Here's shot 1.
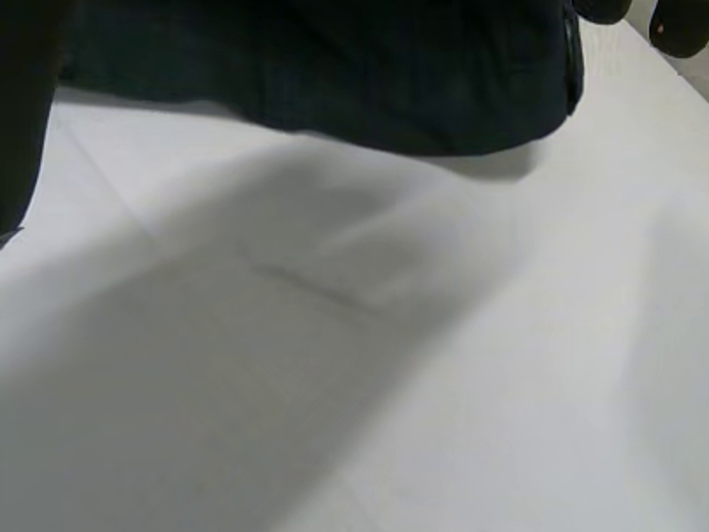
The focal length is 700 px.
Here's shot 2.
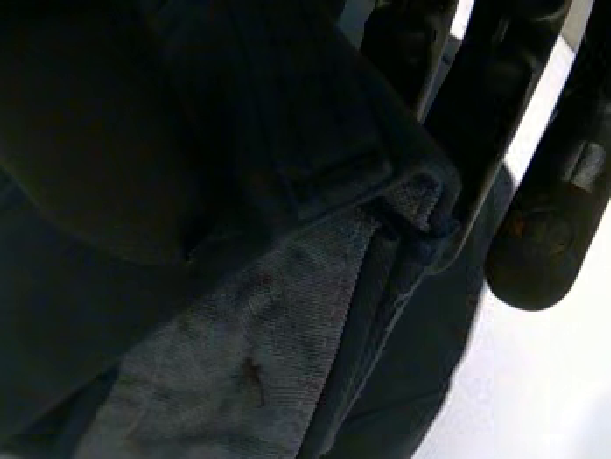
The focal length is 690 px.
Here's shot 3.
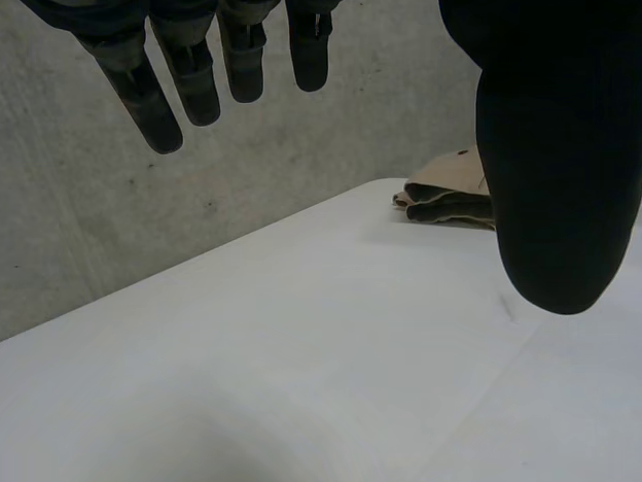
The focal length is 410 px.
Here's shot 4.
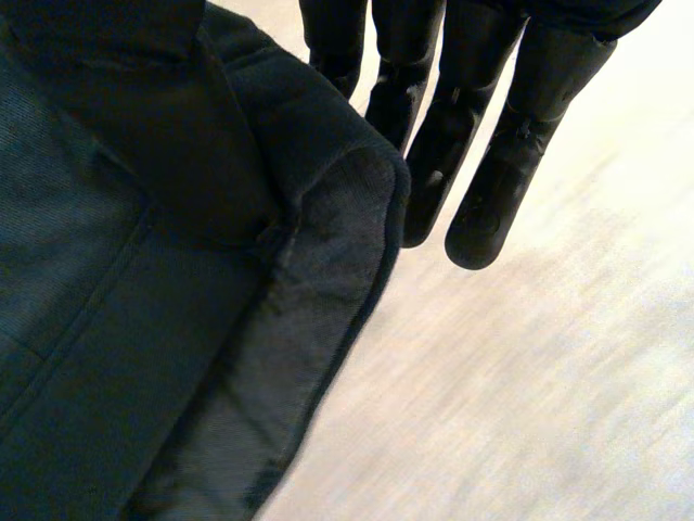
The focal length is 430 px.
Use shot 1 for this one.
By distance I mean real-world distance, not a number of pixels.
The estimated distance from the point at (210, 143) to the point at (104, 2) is 55 mm.
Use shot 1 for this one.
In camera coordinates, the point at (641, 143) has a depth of 434 mm.
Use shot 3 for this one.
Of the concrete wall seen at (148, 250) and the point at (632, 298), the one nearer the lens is the point at (632, 298).
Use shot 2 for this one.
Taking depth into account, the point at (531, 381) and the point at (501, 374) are 19 mm apart.
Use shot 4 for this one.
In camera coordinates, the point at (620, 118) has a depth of 553 mm.
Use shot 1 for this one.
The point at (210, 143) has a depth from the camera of 235 mm.
